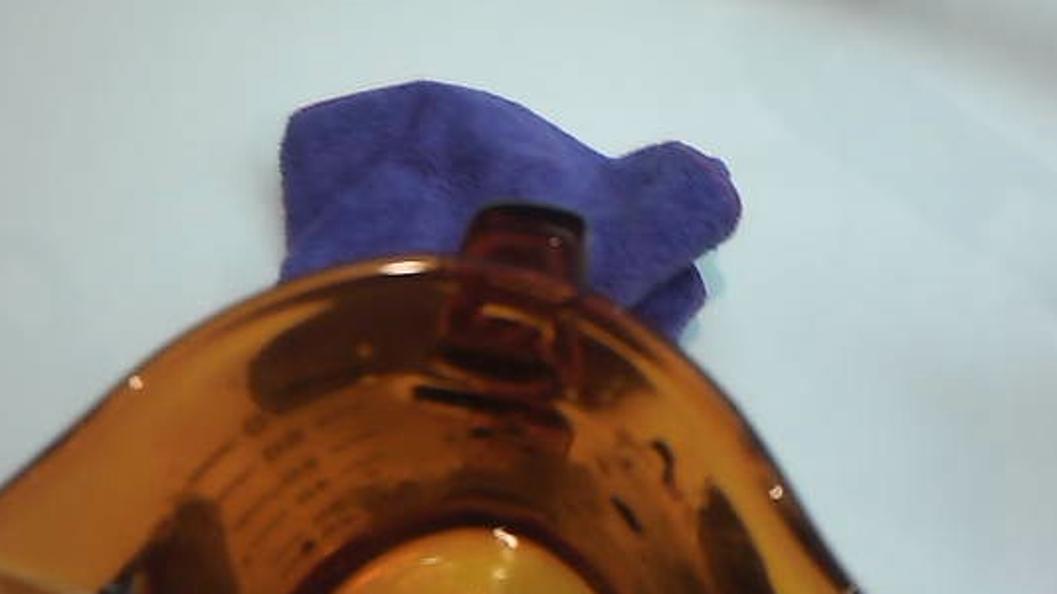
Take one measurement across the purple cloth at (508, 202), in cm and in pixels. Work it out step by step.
Real size: about 14.7 cm
Opposite edges: (282, 168), (725, 235)
Apparent size = sqrt((725 - 282)^2 + (235 - 168)^2) = 448 px
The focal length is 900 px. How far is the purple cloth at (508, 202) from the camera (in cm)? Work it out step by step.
Depth = focal length * real size / apparent size = 900 * 14.7 / 448 = 29.5 cm
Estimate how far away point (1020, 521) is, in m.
0.278
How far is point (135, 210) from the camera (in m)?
0.307
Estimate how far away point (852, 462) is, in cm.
28.3
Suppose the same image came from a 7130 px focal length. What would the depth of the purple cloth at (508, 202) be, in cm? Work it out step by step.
Depth = focal length * real size / apparent size = 7130 * 14.7 / 448 = 234.0 cm
